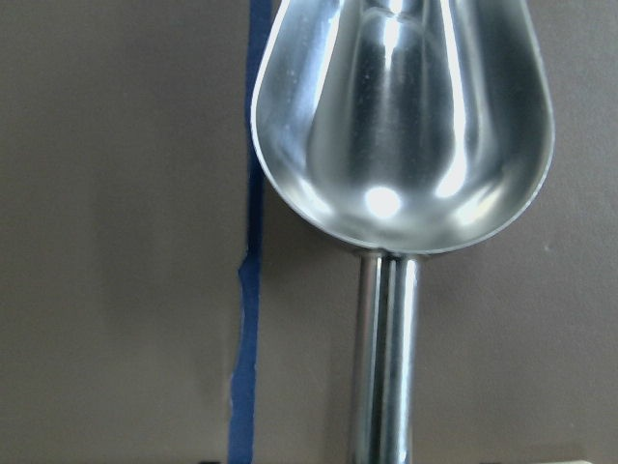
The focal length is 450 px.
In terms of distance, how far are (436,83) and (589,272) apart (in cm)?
9.8

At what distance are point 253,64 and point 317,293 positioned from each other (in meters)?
0.098

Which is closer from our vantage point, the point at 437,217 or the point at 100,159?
the point at 437,217

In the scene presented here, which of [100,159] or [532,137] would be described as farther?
[100,159]

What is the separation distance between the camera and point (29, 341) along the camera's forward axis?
177mm

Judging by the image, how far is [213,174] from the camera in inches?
7.16

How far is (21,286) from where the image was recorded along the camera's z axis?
179mm

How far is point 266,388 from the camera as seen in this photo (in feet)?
0.579

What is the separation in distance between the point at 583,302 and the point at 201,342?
0.505 feet

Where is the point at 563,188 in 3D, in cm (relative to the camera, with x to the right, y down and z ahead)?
(10.3, -1.7, 18.2)

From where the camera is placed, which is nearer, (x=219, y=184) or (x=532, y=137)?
(x=532, y=137)

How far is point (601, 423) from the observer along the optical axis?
0.176m

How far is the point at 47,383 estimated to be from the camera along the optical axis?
0.176 meters

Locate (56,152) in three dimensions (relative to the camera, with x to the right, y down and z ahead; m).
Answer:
(-0.104, -0.032, 0.182)

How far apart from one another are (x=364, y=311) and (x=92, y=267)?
4.33 inches

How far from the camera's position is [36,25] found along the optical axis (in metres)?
0.185

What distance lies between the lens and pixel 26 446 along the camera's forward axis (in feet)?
0.573

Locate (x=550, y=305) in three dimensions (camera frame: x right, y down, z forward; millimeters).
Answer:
(96, 30, 179)

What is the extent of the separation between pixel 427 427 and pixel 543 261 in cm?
8.1

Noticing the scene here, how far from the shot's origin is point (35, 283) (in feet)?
0.587

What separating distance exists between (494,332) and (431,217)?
0.189ft
